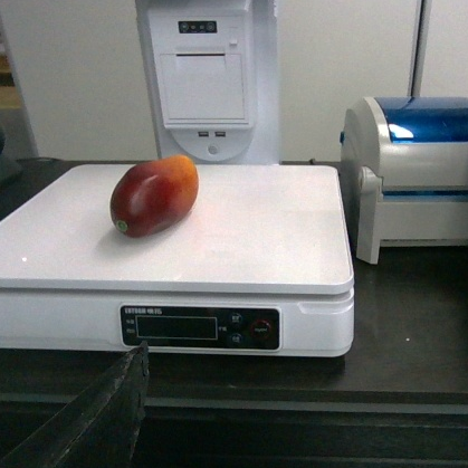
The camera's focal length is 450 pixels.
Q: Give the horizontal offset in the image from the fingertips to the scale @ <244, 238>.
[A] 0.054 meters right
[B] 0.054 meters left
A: B
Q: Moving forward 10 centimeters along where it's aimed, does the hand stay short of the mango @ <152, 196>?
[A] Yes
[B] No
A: A
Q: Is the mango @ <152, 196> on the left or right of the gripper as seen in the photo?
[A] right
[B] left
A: B
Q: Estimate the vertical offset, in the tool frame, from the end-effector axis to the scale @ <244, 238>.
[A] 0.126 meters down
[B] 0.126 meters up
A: A
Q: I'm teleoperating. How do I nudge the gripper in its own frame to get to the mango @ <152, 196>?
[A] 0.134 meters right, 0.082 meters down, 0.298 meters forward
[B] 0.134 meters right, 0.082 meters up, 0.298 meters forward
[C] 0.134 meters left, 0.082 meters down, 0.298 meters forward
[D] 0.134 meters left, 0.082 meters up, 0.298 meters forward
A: C
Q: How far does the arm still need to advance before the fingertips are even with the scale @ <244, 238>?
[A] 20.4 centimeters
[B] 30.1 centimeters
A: B
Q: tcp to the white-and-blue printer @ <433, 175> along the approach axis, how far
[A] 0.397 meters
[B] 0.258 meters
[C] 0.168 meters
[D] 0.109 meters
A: A
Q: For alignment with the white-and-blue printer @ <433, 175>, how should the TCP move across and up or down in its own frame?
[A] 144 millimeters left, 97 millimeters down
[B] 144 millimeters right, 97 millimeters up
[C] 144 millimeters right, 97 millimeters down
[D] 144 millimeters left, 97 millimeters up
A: C
